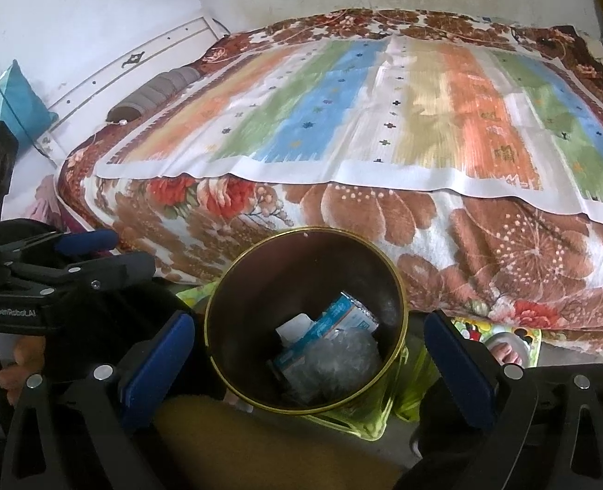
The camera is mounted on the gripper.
Q1. closest to cam between the blue-and-white carton seen at (340,312) and pixel (294,9)?
(1) pixel (294,9)
(2) the blue-and-white carton seen at (340,312)
A1. (2)

Q2. closest to cam between the white paper scrap seen at (292,328) and the round gold-rimmed bin seen at (397,294)?
(1) the white paper scrap
(2) the round gold-rimmed bin
A2. (2)

Q3. closest to cam between the bed seen at (404,116) and pixel (324,408)?
(1) the bed seen at (404,116)
(2) pixel (324,408)
A3. (2)

Q4. closest to cam between pixel (109,111) and pixel (313,338)?
(1) pixel (313,338)
(2) pixel (109,111)
A4. (1)

Q5. closest to cam between pixel (97,52) and pixel (500,284)?
(1) pixel (500,284)
(2) pixel (97,52)
A5. (1)

Q6. How far off is pixel (214,58) from whoever took this picture?
(1) 231 centimetres
(2) 113 centimetres
(3) 27 centimetres
(4) 56 centimetres
A6. (2)

